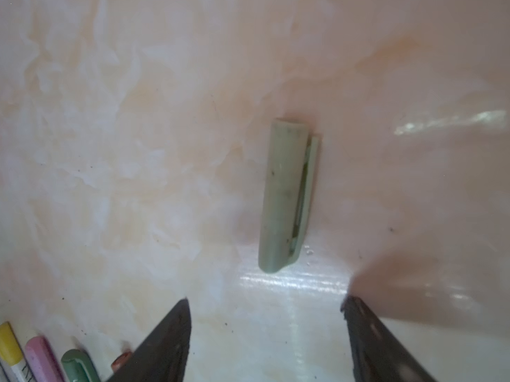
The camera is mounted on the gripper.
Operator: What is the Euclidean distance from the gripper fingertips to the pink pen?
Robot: About 0.258 m.
